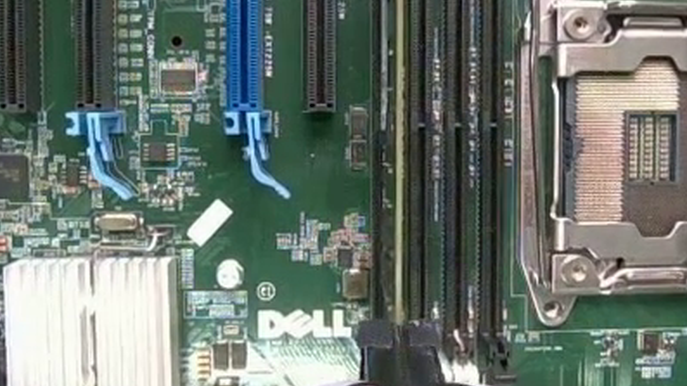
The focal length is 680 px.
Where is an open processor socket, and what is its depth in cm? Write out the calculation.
Position in the image: (653, 142)
Edges: (648, 2), (648, 291)
Size in the image = 291 - 2 = 289 px
Real size ~ 8.2 cm
Depth = focal length * real size / size in the image = 680 * 8.2 / 289 = 19.3 cm
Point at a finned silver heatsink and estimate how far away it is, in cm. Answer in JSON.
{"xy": [90, 334], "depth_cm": 18.3}
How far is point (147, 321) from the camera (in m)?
0.184
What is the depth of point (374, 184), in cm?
19.3
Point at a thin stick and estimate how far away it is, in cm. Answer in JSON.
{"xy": [400, 56], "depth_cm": 19.1}
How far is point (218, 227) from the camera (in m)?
0.192
